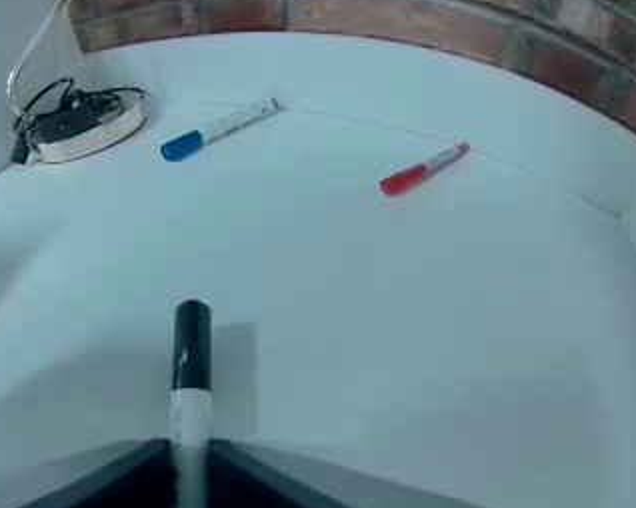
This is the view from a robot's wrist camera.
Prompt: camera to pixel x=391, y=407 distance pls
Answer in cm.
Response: around 13.0cm

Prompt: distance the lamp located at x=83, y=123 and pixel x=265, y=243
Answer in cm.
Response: around 23.4cm

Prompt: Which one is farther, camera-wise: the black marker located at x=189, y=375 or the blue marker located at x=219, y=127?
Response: the blue marker

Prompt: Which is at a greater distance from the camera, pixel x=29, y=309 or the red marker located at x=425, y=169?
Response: the red marker located at x=425, y=169

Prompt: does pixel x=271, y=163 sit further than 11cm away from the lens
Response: yes

